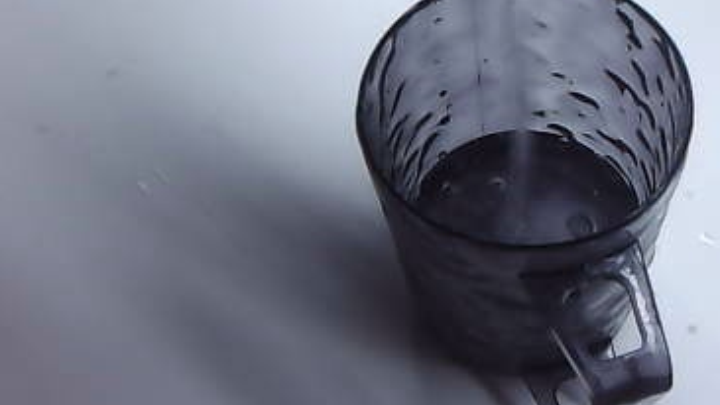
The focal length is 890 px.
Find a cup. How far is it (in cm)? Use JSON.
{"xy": [526, 101], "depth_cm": 26.8}
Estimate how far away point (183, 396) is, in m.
0.27
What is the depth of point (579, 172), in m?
0.28
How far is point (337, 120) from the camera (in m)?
0.32
